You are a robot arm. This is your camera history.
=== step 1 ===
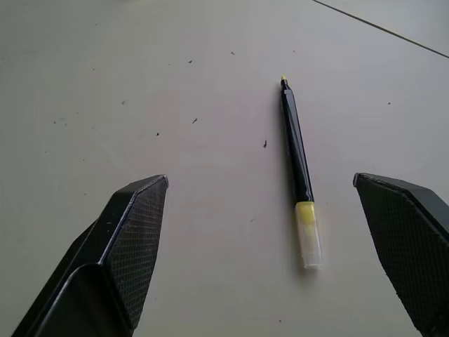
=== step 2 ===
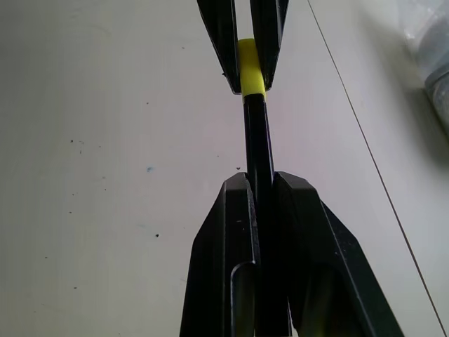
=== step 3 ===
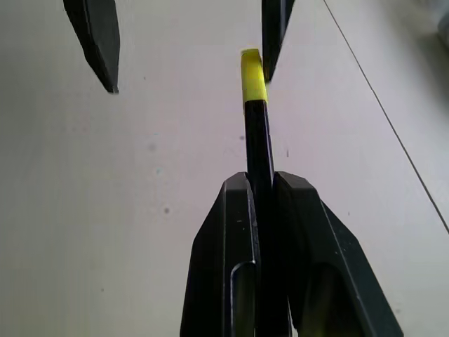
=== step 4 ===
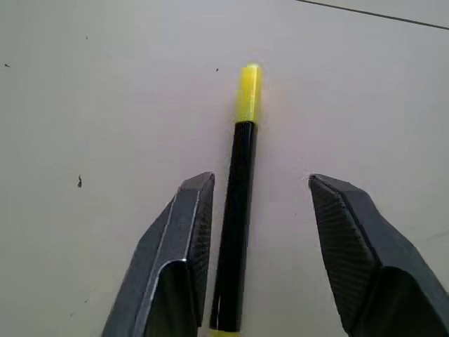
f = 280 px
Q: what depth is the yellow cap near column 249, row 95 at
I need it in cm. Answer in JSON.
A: {"result_cm": 14}
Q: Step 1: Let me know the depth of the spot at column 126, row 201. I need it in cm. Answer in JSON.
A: {"result_cm": 7}
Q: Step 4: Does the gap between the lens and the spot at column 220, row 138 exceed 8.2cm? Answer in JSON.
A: {"result": true}
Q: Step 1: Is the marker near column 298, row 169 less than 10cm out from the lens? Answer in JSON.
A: {"result": false}
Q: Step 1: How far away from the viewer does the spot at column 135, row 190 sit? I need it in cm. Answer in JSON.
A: {"result_cm": 8}
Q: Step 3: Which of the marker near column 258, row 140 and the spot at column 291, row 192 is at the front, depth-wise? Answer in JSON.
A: {"result": "spot at column 291, row 192"}
